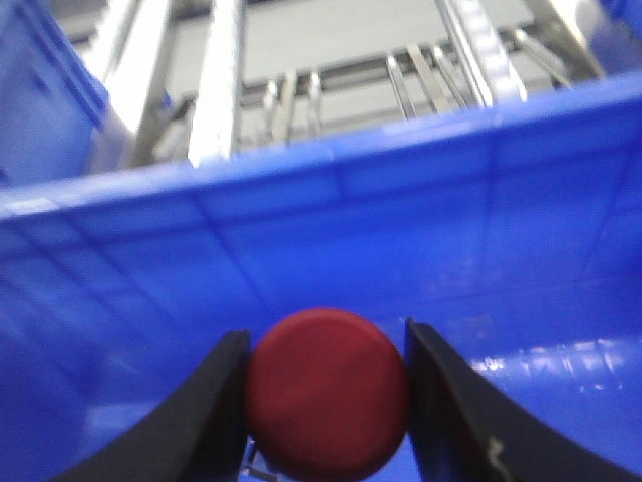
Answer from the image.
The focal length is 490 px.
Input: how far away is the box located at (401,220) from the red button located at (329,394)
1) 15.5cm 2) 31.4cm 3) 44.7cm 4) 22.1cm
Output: 1)
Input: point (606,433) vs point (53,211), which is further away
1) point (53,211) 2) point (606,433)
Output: 2)
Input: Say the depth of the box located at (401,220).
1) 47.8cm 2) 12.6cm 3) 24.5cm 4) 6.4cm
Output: 3)
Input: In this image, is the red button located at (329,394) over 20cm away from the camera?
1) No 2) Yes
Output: 1)
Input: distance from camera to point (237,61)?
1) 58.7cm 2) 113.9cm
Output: 1)
